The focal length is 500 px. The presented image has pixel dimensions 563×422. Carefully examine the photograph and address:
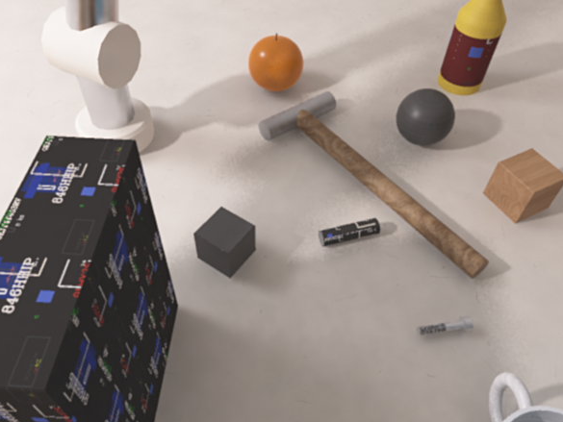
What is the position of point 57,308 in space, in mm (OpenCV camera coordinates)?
(-109, 47, 240)

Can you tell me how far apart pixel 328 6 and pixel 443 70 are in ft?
0.89

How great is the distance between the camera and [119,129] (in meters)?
0.60

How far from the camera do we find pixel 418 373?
0.45 m

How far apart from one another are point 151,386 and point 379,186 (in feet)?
1.06

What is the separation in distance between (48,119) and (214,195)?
267mm

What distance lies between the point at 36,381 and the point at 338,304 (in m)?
0.32

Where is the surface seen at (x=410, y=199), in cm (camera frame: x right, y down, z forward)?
(14.2, -1.3, 55.0)

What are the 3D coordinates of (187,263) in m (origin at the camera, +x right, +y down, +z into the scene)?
(-0.098, 0.055, 0.517)

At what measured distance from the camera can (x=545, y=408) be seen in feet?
1.14

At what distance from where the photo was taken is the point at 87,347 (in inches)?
10.14

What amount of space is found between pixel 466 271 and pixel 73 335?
15.49 inches

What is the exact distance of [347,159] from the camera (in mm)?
594

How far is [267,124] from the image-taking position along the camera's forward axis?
625mm

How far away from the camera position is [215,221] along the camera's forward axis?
19.63 inches

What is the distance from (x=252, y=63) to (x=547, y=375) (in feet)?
1.63

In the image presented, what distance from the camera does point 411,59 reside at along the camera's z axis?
775mm

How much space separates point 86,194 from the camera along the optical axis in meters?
0.29
